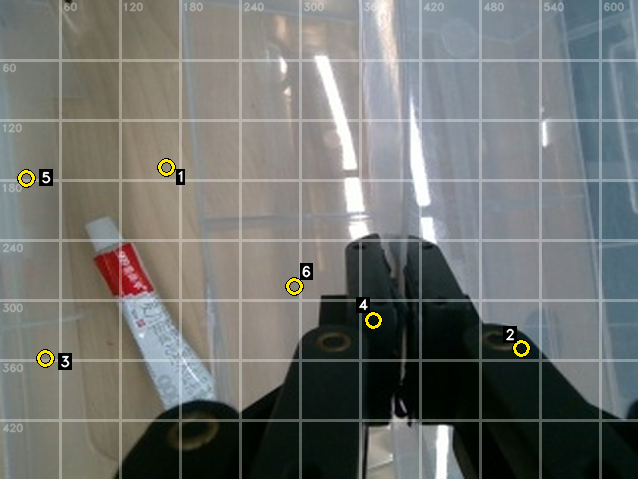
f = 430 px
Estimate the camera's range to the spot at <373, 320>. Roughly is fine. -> approximately 8 centimeters
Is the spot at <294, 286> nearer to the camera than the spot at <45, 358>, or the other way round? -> the spot at <45, 358>
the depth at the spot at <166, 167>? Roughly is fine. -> approximately 27 centimeters
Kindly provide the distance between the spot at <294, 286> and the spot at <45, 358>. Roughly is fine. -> approximately 14 centimeters
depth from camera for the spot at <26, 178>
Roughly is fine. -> approximately 25 centimeters
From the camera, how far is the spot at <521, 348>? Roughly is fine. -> approximately 7 centimeters
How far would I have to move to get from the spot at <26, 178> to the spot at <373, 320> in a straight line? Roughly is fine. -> approximately 24 centimeters
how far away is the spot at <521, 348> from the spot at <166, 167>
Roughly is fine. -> approximately 25 centimeters
